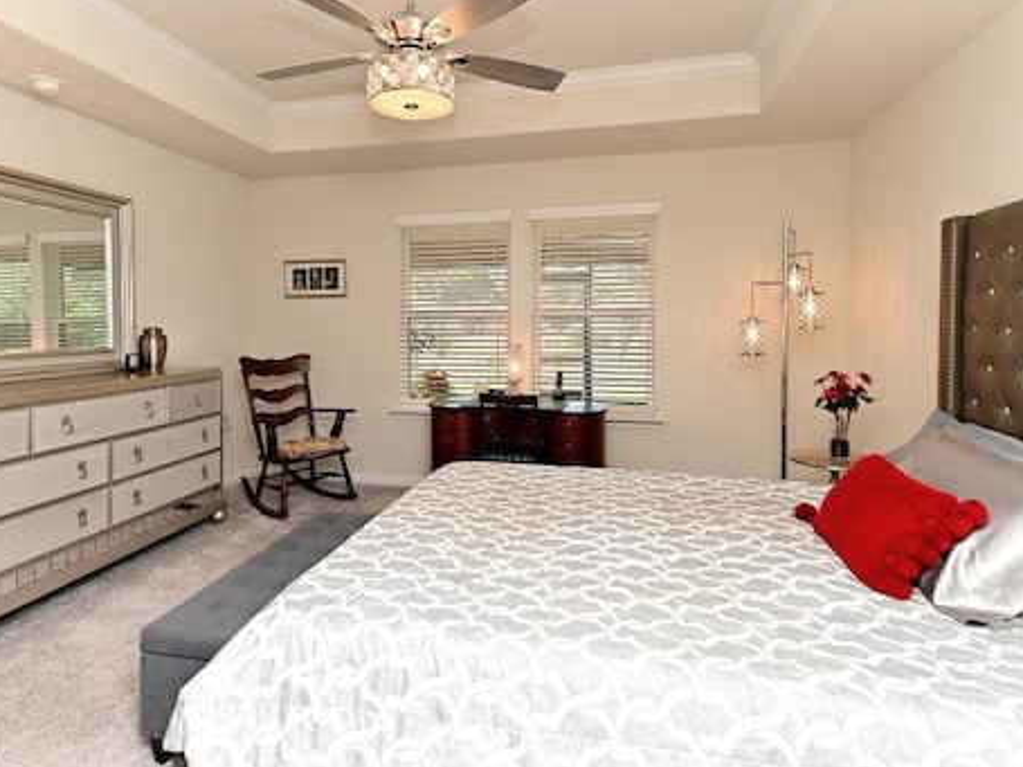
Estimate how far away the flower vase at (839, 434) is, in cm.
346.5
